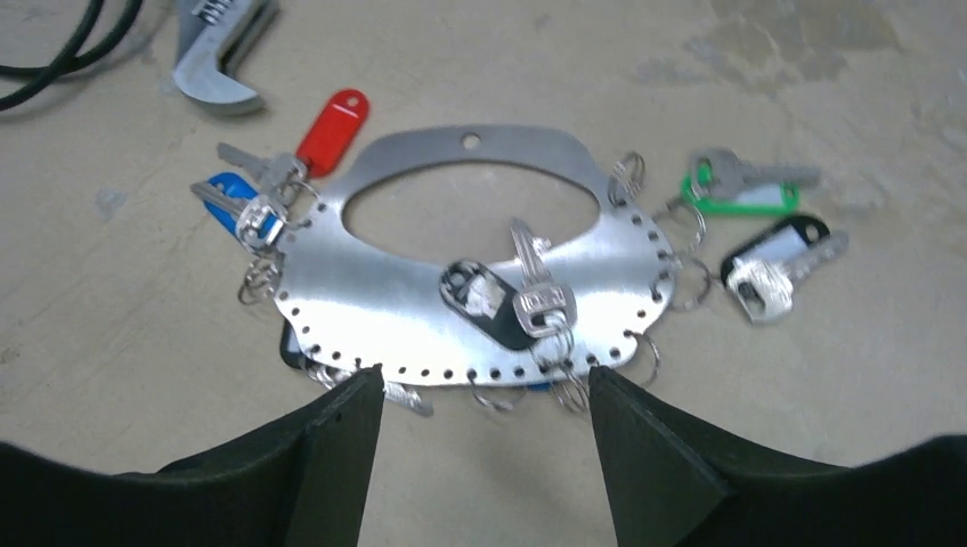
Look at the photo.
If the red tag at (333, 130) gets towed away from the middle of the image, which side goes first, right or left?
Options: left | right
left
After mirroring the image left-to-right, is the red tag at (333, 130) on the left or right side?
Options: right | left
right
